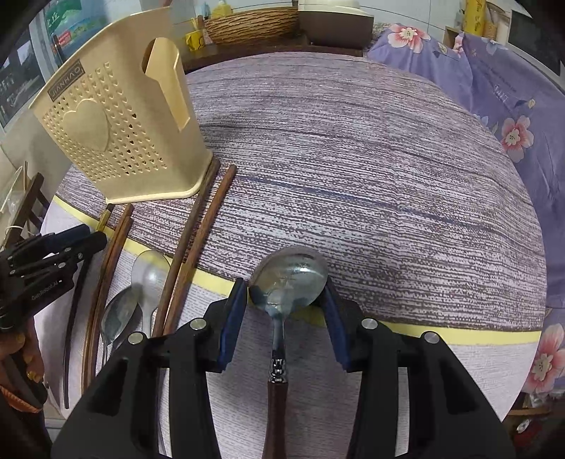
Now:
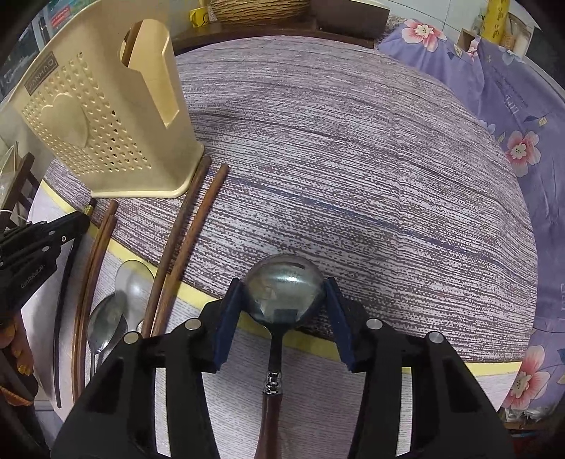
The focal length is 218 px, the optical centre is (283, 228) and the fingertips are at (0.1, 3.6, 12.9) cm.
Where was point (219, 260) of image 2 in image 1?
[232, 246]
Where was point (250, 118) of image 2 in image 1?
[253, 126]
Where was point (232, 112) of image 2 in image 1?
[235, 122]
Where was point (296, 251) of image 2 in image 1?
[303, 232]
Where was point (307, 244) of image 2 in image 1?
[313, 226]
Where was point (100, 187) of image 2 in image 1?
[116, 193]
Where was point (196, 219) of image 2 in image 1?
[208, 213]
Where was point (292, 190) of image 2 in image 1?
[296, 182]
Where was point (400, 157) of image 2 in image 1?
[393, 148]
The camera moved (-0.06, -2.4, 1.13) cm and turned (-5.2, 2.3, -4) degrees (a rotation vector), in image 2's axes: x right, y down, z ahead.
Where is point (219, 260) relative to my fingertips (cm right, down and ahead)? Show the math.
In image 1: (232, 246)
Lens distortion: small
Corrected for the turn = (232, 246) rotated by (5.2, -2.3, 4) degrees = (222, 222)
Parallax in y = 222 − 260 = -38 px
Pixels from centre = 222 − 228 = -6 px
Depth = (focal length × move down − pixels from centre × move ahead) / parallax = (218 × (-2.4) − (-6) × 1.13) / (-38) = (-523.2 − (-6.78)) / (-38) = -516.42 / (-38) = 13.6 cm
Right of the camera = (x − centre x) × depth / focal length = (219 − 283) × 13.6 / 218 = -4.0 cm
Down from the camera = (y − centre y) × depth / focal length = (260 − 228) × 13.6 / 218 = 2.0 cm
From the fingertips = (right, down, depth) − fingertips = (-4.0, 2.0, 13.6) − (0.1, 3.6, 12.9) = (-4.1, -1.6, 0.7) cm
Between the fingers? maybe
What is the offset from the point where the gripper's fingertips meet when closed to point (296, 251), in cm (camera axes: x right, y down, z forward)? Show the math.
In image 1: (303, 232)
Lens distortion: small
Corrected for the turn = (303, 232) rotated by (5.2, -2.3, 4) degrees = (295, 213)
Parallax in y = 213 − 251 = -38 px
Pixels from centre = 213 − 228 = -15 px
Depth = (focal length × move down − pixels from centre × move ahead) / parallax = (218 × (-2.4) − (-15) × 1.13) / (-38) = (-523.2 − (-16.95)) / (-38) = -506.25 / (-38) = 13.3 cm
Right of the camera = (x − centre x) × depth / focal length = (296 − 283) × 13.3 / 218 = 0.8 cm
Down from the camera = (y − centre y) × depth / focal length = (251 − 228) × 13.3 / 218 = 1.4 cm
From the fingertips = (right, down, depth) − fingertips = (0.8, 1.4, 13.3) − (0.1, 3.6, 12.9) = (0.7, -2.2, 0.4) cm
Between the fingers? no
